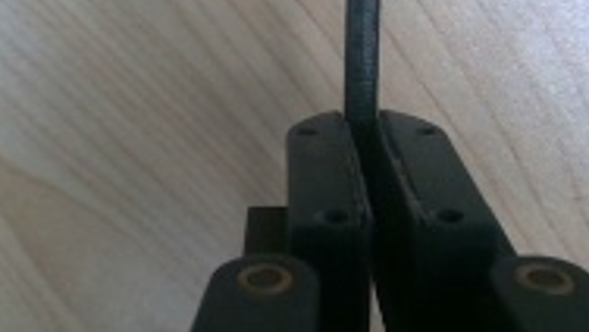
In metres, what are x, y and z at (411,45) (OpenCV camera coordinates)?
(0.024, -0.024, 0.136)

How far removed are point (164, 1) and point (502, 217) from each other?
84 millimetres

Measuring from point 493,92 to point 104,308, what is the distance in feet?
0.321

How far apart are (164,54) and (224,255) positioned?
45 mm

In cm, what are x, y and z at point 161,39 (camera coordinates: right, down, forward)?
(-2.7, -2.6, 13.9)

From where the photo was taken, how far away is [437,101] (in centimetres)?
13.9

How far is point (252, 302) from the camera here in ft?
0.225

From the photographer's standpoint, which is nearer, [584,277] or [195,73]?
[584,277]

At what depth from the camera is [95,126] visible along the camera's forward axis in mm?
145

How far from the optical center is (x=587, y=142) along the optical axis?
13.9cm

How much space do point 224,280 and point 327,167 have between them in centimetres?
2.3

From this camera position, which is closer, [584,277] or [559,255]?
[584,277]

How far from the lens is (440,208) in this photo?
7.8 centimetres

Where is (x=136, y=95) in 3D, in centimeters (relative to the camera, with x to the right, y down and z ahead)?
(-3.3, -1.5, 14.3)

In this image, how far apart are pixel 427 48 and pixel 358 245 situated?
69 millimetres

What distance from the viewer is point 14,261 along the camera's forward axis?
0.155 m

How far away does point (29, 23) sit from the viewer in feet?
0.460

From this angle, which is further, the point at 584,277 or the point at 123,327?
the point at 123,327

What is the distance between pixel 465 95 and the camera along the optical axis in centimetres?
13.8

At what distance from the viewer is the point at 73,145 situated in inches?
5.78

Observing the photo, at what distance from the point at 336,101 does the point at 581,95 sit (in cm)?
4.9
